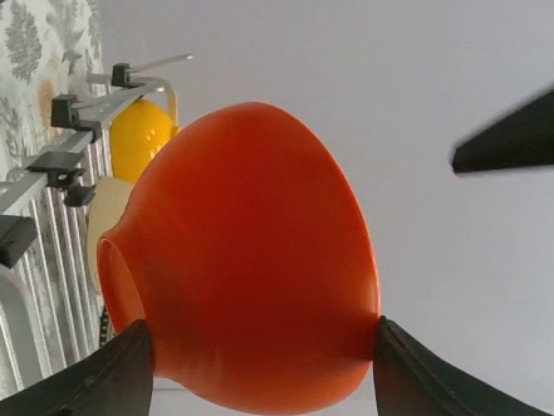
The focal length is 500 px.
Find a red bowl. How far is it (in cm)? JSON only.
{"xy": [238, 248], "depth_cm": 13.1}
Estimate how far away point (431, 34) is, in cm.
59.0
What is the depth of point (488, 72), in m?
0.61
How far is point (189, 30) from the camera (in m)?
0.59
